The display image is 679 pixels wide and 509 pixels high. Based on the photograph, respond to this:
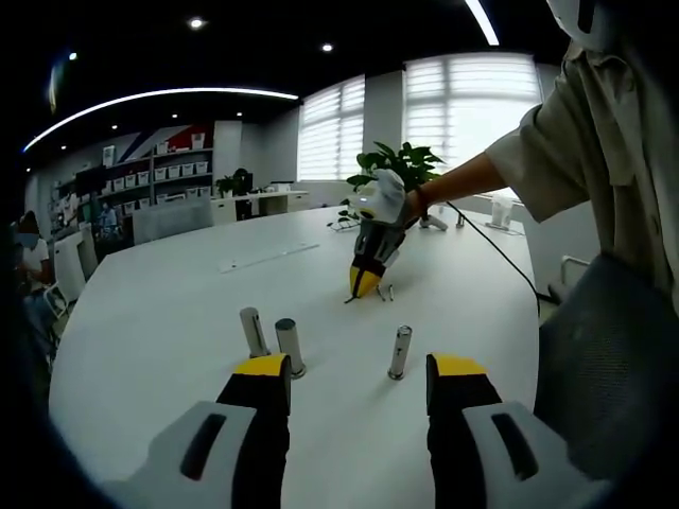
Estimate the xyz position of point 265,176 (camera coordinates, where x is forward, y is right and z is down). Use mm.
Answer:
(5134, -2270, -2097)

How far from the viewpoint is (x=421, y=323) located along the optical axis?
0.301 metres

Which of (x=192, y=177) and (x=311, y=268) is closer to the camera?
(x=311, y=268)

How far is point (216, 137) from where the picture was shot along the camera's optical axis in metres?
4.007

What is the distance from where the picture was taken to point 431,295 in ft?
1.253

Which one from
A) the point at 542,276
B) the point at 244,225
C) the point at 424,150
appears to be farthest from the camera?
the point at 542,276

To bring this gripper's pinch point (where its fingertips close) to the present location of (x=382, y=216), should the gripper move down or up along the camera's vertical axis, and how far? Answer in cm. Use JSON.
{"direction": "up", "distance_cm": 12.1}

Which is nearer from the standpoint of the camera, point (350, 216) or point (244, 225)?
point (350, 216)

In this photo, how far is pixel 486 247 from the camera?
27.39 inches

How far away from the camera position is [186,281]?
1.260 ft

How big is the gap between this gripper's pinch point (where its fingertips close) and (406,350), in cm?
9.6

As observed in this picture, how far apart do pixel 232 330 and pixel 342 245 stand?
0.432 metres

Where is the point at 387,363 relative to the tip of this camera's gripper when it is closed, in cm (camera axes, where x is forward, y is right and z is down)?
(11.6, 3.3, 5.8)

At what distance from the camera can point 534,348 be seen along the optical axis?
22.3 centimetres

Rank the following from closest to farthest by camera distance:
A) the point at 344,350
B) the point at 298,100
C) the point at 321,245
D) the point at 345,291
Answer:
1. the point at 344,350
2. the point at 345,291
3. the point at 321,245
4. the point at 298,100

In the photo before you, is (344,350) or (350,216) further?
(350,216)

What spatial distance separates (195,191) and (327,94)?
3438 millimetres

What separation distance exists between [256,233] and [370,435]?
771 millimetres

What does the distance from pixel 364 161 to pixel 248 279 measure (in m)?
0.712

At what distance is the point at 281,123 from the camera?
4322mm

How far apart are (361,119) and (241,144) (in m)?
3.445

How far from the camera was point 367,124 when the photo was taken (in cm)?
277.9

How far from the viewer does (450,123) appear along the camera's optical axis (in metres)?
2.053

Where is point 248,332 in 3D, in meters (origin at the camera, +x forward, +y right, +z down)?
(0.204, -0.109, 0.076)

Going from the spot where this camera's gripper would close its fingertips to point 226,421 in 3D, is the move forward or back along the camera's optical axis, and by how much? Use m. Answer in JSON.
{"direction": "back", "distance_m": 0.070}

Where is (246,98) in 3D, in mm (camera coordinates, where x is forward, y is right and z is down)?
(3709, -2474, -3673)

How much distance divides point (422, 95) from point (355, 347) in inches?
116.52
